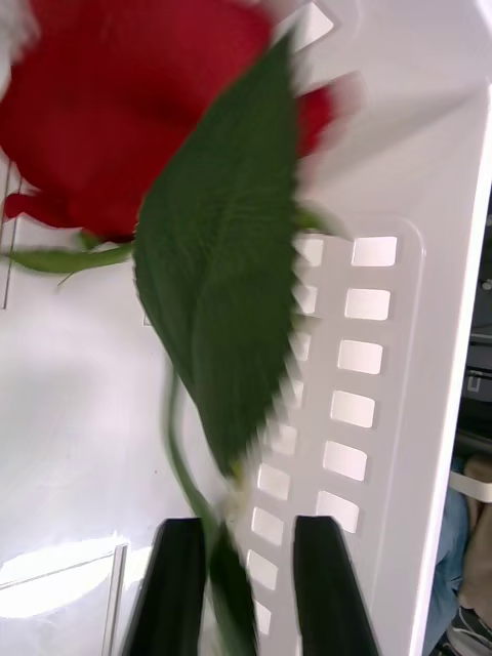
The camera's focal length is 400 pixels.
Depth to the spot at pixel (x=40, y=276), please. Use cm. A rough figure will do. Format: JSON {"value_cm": 15}
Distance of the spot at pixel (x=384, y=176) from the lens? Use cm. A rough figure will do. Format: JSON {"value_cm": 19}
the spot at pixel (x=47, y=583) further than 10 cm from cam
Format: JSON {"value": true}
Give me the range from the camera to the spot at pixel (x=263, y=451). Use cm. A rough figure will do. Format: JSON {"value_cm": 23}
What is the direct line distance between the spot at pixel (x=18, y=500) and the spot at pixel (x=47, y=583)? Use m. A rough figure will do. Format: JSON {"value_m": 0.04}
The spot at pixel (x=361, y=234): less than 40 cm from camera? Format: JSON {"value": true}
